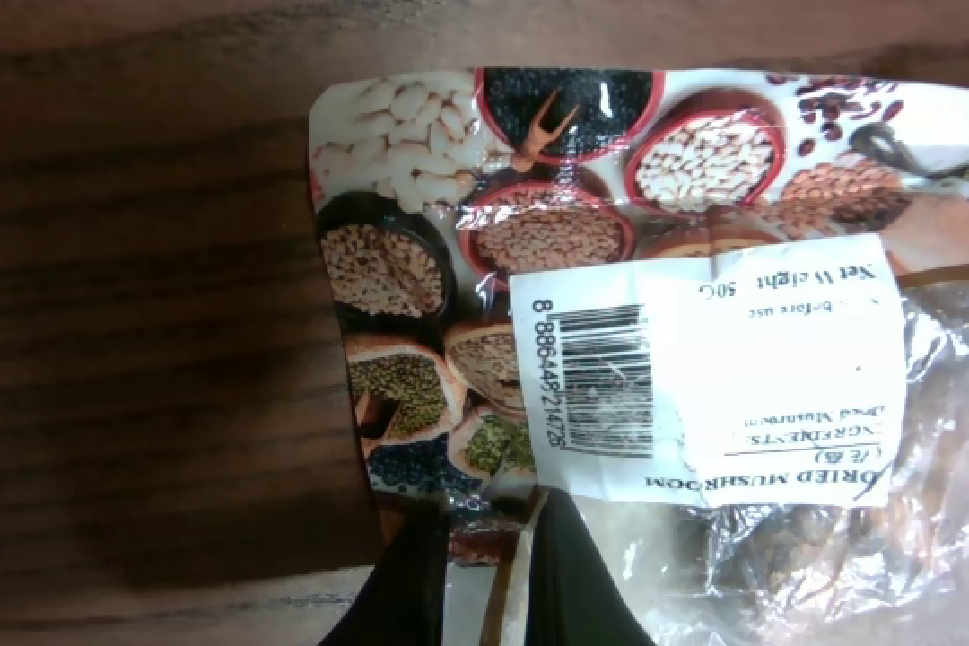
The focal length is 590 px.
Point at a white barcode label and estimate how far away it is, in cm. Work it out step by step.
Position in the image: (715, 384)
Endpoints: (526, 406), (902, 366)
Apparent size = sqrt((902 - 526)^2 + (406 - 366)^2) = 378 px
True size ≈ 6.0 cm
Distance = focal length * true size / apparent size = 590 * 6.0 / 378 = 9.4 cm
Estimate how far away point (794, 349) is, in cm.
8.8
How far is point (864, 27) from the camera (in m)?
0.096
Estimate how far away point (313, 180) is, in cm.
8.1
